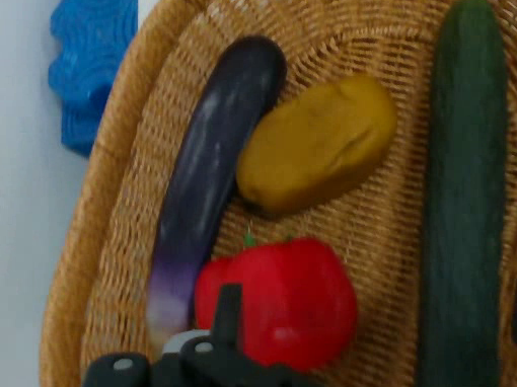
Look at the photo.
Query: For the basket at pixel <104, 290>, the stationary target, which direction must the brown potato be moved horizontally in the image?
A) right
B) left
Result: B
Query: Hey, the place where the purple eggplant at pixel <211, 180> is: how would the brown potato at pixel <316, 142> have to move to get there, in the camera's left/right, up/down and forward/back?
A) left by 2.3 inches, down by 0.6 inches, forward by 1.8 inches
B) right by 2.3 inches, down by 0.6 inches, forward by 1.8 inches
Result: A
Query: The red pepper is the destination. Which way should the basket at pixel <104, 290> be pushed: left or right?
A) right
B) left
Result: A
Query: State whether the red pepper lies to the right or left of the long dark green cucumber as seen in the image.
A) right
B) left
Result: B
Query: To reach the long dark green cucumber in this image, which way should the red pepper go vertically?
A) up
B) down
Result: A
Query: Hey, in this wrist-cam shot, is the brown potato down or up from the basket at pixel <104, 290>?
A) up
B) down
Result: A
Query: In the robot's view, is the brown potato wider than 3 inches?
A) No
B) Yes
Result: A
